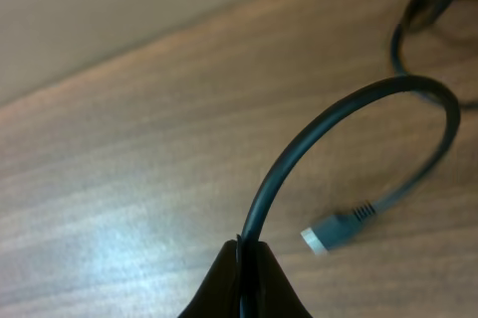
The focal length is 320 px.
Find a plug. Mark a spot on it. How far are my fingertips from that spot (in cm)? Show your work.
Where the fingertips would meet: pixel (247, 256), depth ~ 9.5 cm
Plug: pixel (332, 233), depth ~ 24.2 cm
Forward = object depth - fingertip depth = 24.2 - 9.5 = 14.7 cm
Right of the fingertips ~ 6.3 cm
Down from the fingertips ~ 3.7 cm
Distance = sqrt(forward**2 + right**2 + down**2) = sqrt(14.7**2 + 6.3**2 + 3.7**2) = 16.4 cm
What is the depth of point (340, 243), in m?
0.238
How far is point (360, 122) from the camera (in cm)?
25.6
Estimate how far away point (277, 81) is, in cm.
28.7
